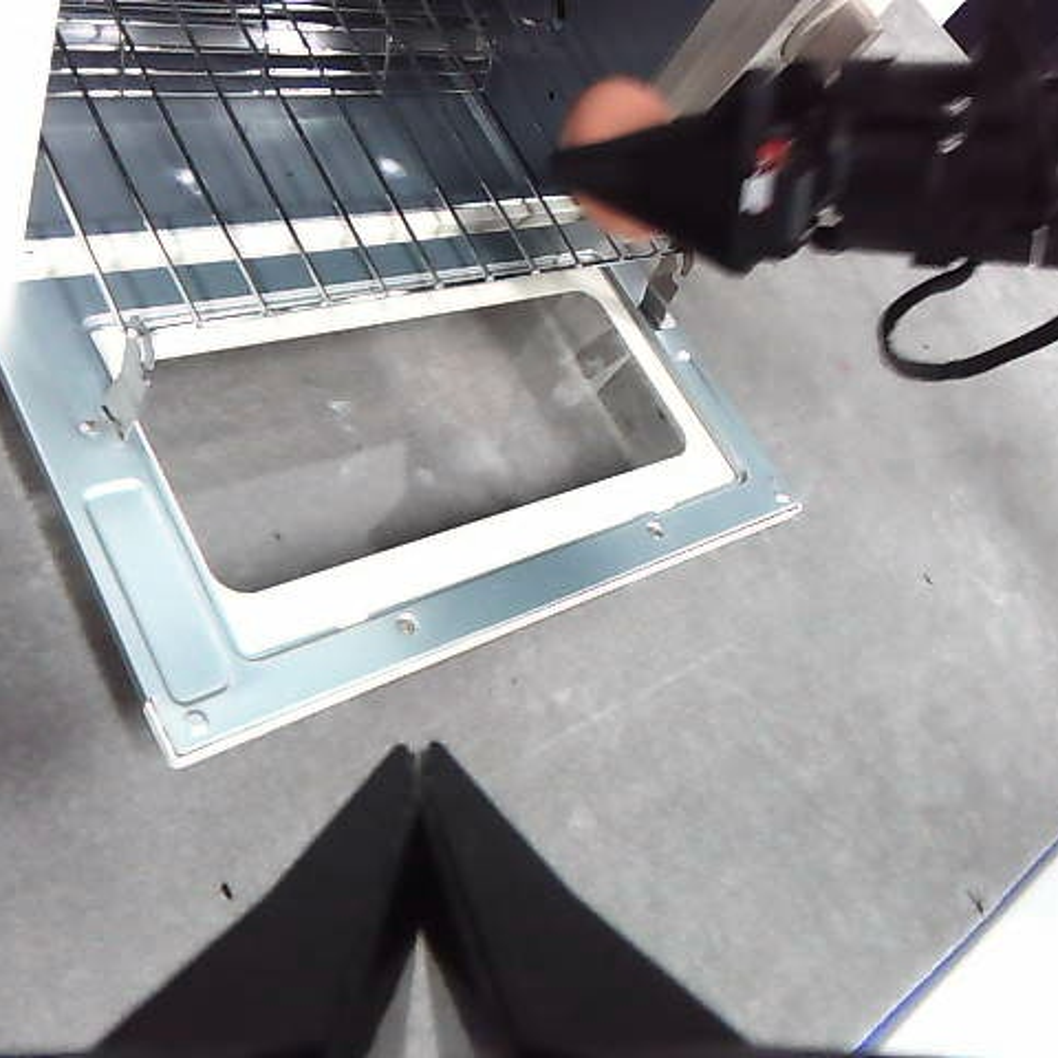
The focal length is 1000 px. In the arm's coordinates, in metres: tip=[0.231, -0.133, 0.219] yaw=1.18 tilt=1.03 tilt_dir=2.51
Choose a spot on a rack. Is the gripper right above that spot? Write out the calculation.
Rack: at (254, 159)
Spot straight below the gripper: (153, 1045)
Gap right in the image ≈ -0.016 m, after correcting for the viewing angle (in raw pixels, the point is right of the landing spot)
Gap up in the image ≈ 0.339 m
Image right, in the arm's axes = (cos(yaw), sin(yaw)) = (cos(1.18), sin(1.18)) = (0.381, 0.925)
Image up, in the arm's axes = (-sin(yaw), cos(yaw)) = (-0.925, 0.381)
Move = gap right × image right + gap up × image up = -0.016 × (0.381, 0.925) + 0.339 × (-0.925, 0.381) = (-0.320, 0.114) m
New position = tip + move = (0.231, -0.133) + (-0.320, 0.114) = (-0.089, -0.019) m
Distance to move = √((-0.320)² + 0.114²) = 0.340 m
Lined up (within 0.02 m)? 0.340 ≥ 0.02, so no
